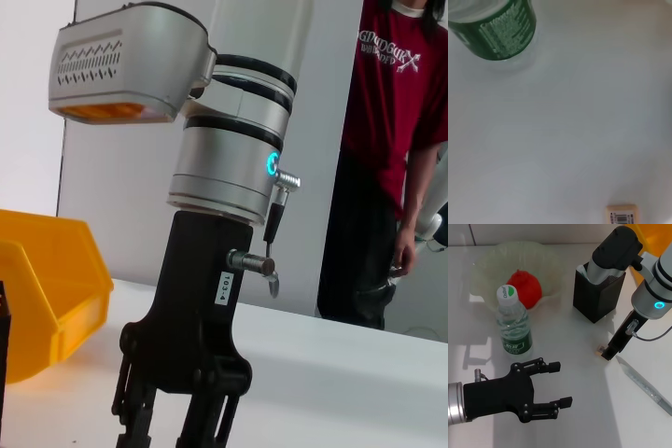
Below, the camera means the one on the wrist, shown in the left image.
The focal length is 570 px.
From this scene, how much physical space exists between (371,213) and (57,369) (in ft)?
2.842

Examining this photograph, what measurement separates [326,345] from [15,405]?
0.349 meters

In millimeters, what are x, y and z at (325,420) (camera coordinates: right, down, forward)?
(82, 160, 462)

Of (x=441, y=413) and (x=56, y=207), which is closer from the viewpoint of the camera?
(x=441, y=413)

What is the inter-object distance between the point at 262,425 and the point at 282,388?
0.257 ft

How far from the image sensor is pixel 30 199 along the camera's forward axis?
2.552 ft

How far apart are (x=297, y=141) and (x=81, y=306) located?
0.409 m

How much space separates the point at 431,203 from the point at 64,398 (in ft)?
5.068

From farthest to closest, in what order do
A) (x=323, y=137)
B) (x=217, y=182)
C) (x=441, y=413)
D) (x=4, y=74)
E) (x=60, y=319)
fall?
1. (x=323, y=137)
2. (x=4, y=74)
3. (x=441, y=413)
4. (x=60, y=319)
5. (x=217, y=182)

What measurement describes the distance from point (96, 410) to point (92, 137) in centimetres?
47.9

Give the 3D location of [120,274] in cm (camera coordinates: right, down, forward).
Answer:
(-15.2, 7.5, 83.7)

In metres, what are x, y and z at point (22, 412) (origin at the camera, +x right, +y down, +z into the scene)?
(-0.145, 0.136, 0.417)

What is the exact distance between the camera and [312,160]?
2.534ft

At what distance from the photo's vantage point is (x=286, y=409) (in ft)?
1.552

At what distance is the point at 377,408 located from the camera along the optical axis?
19.60 inches

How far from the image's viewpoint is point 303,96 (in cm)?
76.5

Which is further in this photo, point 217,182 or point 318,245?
point 318,245

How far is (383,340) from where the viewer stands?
689 millimetres

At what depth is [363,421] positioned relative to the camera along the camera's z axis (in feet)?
1.540

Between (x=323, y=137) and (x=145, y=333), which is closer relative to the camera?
(x=145, y=333)

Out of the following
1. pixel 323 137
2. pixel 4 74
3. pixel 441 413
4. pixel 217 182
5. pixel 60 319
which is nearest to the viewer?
pixel 217 182

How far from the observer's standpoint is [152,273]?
82.8 cm

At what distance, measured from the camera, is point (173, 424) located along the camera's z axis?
1.392ft
